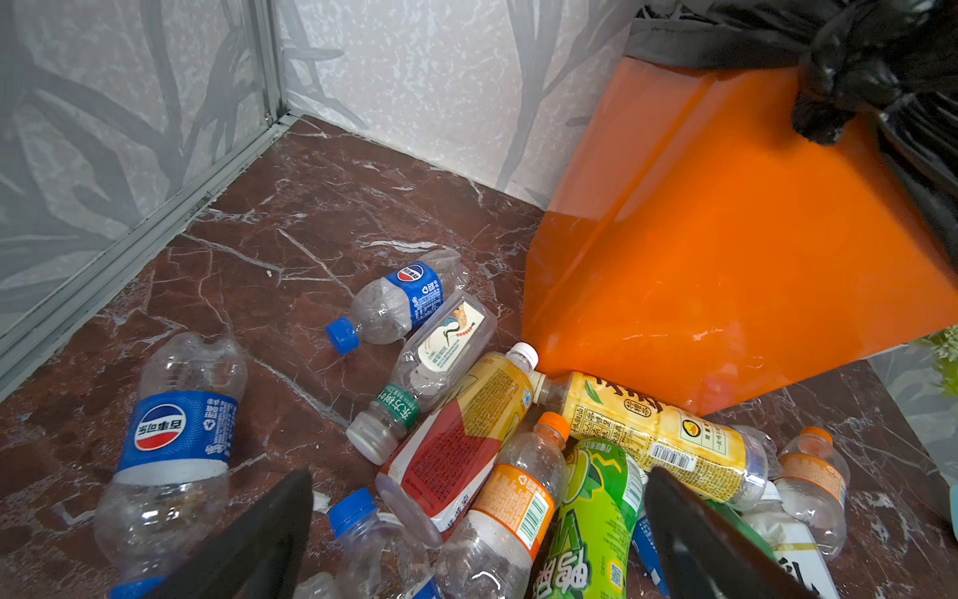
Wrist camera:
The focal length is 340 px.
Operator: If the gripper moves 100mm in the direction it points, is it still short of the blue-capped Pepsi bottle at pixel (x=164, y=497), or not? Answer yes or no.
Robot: No.
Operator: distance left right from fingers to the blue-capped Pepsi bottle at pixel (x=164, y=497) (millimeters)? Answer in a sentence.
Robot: I need to move sideways to line up with the blue-capped Pepsi bottle at pixel (x=164, y=497), and the move is 183mm left.
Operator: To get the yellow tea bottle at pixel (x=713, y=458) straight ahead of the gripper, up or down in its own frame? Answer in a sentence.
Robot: In the end effector's frame, the vertical direction toward the yellow tea bottle at pixel (x=713, y=458) is down.
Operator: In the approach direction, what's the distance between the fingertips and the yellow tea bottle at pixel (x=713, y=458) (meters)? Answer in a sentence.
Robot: The gripper's remaining advance to be level with the yellow tea bottle at pixel (x=713, y=458) is 0.138m.
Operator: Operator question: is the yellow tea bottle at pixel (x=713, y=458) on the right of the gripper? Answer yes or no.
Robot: Yes.
